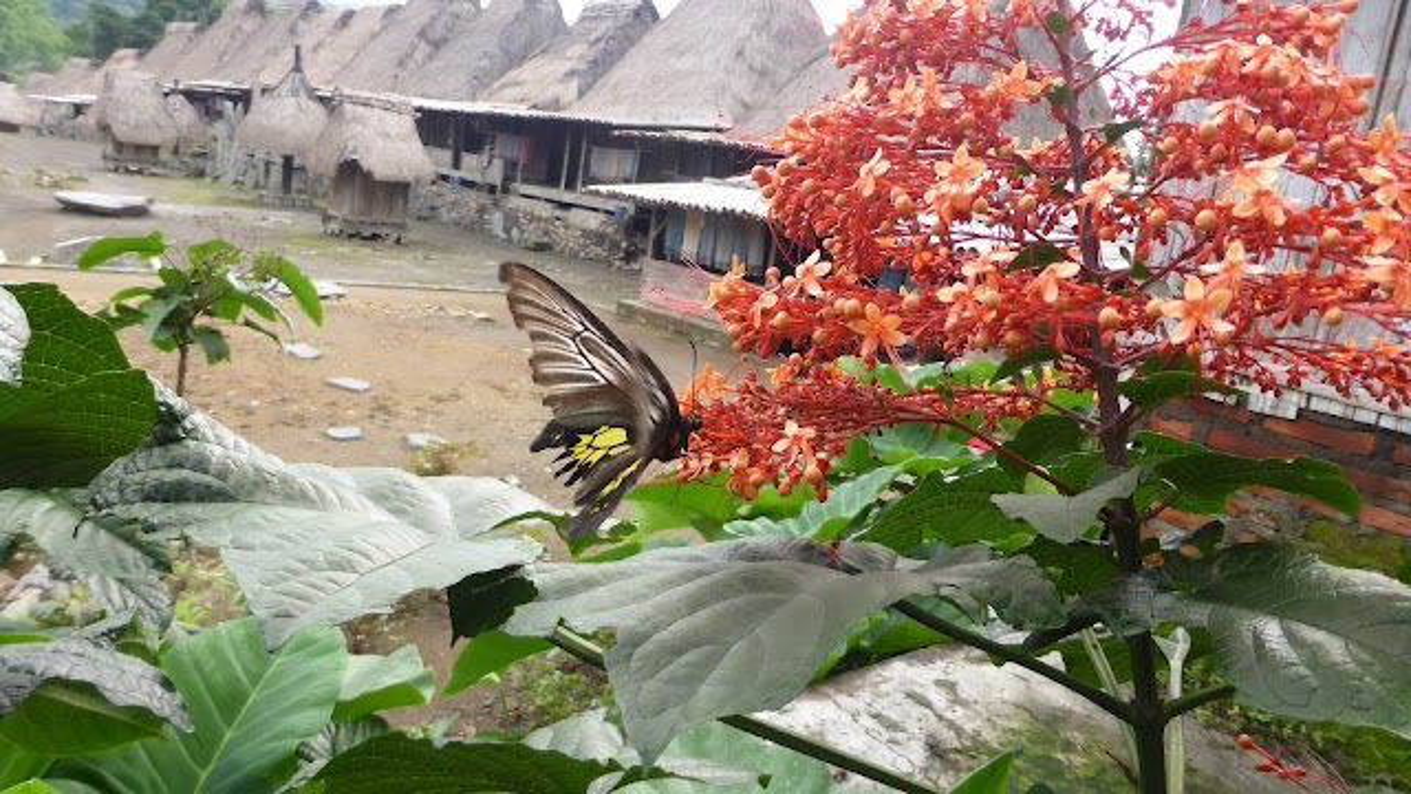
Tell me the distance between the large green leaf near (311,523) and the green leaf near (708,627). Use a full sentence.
distance from the large green leaf near (311,523) to the green leaf near (708,627) is roughly 5.3 inches

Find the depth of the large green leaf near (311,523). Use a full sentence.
The depth of the large green leaf near (311,523) is 17.2 inches.

